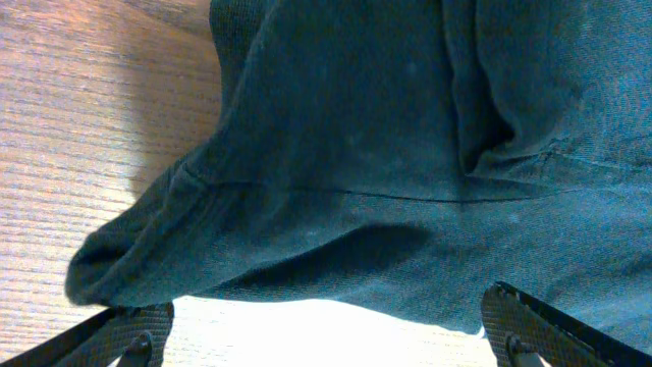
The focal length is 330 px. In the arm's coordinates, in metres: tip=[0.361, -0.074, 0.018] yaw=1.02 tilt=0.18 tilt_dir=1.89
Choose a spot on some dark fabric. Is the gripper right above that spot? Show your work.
Dark fabric: at (422, 166)
Spot straight below the gripper: (317, 254)
Error right in the picture ≈ 0.037 m
Error up in the picture ≈ 0.032 m
Picture right, in the arm's axes = (cos(yaw), sin(yaw)) = (cos(1.02), sin(1.02)) = (0.523, 0.852)
Picture up, in the arm's axes = (-sin(yaw), cos(yaw)) = (-0.852, 0.523)
Move = error right × picture right + error up × picture up = 0.037 × (0.523, 0.852) + 0.032 × (-0.852, 0.523) = (-0.008, 0.048) m
Goal = tip + move = (0.361, -0.074) + (-0.008, 0.048) = (0.353, -0.026) m
Distance to move = √((-0.008)² + 0.048²) = 0.049 m
Lined up (within 0.02 m)? 0.049 ≥ 0.02, so no
